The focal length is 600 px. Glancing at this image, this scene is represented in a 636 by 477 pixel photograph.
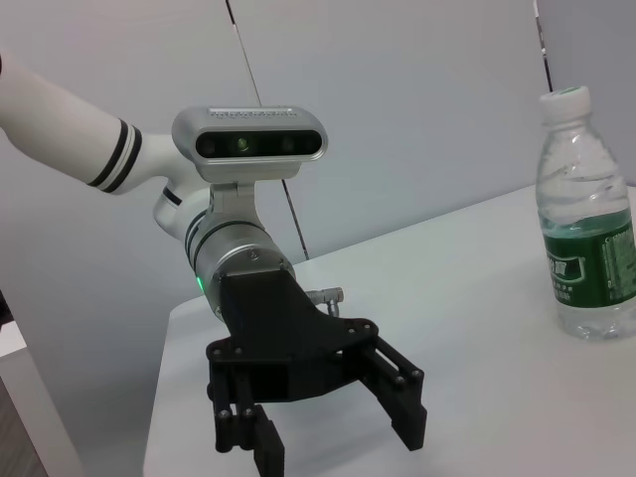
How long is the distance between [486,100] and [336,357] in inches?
25.01

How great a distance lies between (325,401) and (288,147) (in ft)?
0.68

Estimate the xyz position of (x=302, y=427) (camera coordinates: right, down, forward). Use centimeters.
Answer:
(-1.6, 13.7, 44.1)

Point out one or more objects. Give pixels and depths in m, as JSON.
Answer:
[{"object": "bottle", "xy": [586, 230], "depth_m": 0.406}]

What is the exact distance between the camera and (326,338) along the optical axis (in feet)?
1.03

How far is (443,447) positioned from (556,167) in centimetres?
19.9

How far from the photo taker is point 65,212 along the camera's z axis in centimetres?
77.8

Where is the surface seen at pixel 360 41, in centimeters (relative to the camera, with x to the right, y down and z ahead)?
(4.7, -26.2, 79.7)

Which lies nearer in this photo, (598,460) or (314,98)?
(598,460)

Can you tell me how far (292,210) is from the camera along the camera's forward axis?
2.760 ft

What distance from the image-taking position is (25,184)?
76.1 cm

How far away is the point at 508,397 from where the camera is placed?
0.41m

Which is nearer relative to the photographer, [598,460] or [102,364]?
[598,460]

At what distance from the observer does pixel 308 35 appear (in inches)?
30.84

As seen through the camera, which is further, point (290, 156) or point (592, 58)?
point (592, 58)

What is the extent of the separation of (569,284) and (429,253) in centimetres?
30.7

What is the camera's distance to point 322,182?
0.84 m

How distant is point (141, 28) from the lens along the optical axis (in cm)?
74.3
